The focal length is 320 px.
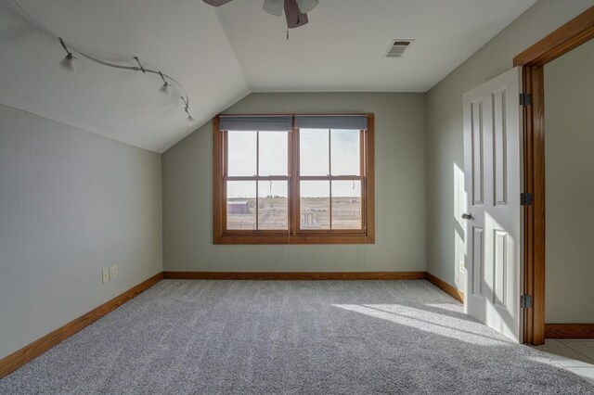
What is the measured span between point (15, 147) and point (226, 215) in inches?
95.2

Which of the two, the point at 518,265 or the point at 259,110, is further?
the point at 259,110

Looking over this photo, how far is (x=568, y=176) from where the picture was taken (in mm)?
2516

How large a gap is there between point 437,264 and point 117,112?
376cm

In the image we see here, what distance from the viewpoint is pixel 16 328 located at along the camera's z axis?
2.02 meters

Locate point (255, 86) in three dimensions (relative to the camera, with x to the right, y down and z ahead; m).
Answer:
(-0.51, -1.37, 3.96)

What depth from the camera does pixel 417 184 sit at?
4.16 meters

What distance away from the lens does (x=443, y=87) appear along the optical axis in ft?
12.1

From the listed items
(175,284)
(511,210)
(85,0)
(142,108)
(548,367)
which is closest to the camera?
(85,0)

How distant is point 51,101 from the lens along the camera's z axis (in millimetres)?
2168

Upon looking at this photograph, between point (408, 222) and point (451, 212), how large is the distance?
26.6 inches

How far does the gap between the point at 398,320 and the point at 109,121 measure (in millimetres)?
3076

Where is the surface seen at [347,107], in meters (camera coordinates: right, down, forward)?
(0.66, -1.18, 4.18)

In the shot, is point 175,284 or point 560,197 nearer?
point 560,197

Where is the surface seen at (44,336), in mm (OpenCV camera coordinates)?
(-1768, 970, 2234)

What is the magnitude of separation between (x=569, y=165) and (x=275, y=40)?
2607 mm

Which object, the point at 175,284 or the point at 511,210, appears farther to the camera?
the point at 175,284

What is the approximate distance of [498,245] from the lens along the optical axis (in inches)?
99.5

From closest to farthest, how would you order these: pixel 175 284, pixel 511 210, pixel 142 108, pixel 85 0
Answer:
pixel 85 0 → pixel 511 210 → pixel 142 108 → pixel 175 284

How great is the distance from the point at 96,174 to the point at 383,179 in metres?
3.20

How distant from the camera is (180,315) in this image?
2.88 m

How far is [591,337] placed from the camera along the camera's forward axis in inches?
97.5

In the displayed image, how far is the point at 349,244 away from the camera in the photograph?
4.15 m
